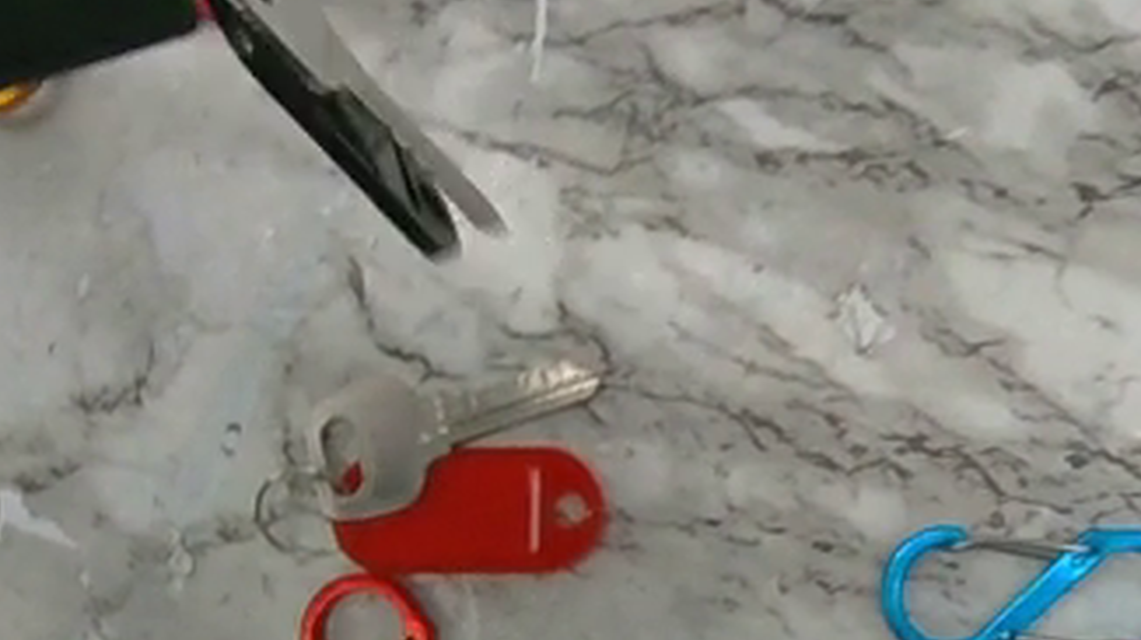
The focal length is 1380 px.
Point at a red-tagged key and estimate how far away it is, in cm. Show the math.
Location: (502, 508)
Opposite edges: (468, 450), (472, 572)
Apparent span = sqrt((472 - 468)^2 + (572 - 450)^2) = 122 px
Real span: about 2.1 cm
Distance = focal length * real span / apparent span = 1380 * 2.1 / 122 = 23.8 cm
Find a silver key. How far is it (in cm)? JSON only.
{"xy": [386, 428], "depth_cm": 24.1}
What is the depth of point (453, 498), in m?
0.239
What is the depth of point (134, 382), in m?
0.250
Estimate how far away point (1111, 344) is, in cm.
23.0
